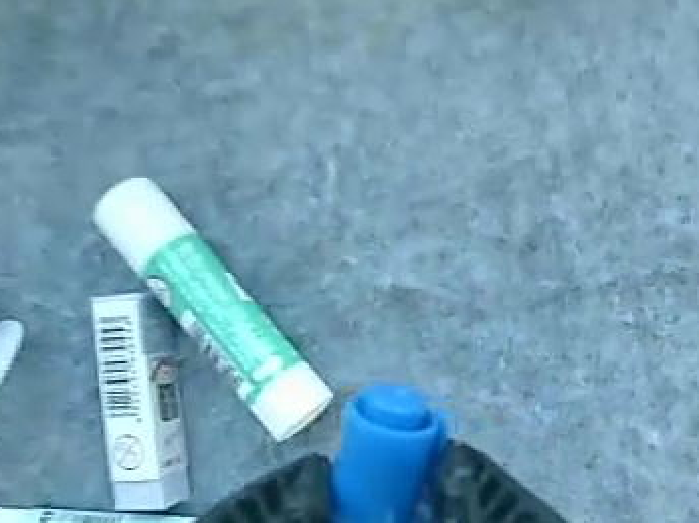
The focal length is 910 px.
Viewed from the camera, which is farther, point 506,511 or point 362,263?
point 362,263

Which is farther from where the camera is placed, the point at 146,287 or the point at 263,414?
the point at 146,287

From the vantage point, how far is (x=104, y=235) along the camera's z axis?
0.917 ft

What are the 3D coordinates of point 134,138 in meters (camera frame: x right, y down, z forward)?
(-0.063, -0.036, 0.276)

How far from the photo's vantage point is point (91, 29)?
11.05 inches

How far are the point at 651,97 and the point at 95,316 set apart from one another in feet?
0.530

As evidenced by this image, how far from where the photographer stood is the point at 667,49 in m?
0.225

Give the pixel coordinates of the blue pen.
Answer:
[388,427]

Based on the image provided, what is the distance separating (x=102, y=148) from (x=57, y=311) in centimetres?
5.1

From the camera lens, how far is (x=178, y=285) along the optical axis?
250 millimetres

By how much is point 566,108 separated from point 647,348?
2.57 inches

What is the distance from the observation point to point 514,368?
237 mm

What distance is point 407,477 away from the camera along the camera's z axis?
117mm

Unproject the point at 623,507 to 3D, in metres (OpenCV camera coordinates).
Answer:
(0.070, 0.064, 0.228)

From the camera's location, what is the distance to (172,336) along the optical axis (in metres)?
0.271

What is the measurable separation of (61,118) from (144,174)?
3.3 centimetres

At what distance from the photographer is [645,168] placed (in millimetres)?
227

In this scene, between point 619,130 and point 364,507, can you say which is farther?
point 619,130

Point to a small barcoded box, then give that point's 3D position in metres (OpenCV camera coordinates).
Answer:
(138, 398), at (-0.058, 0.038, 0.257)
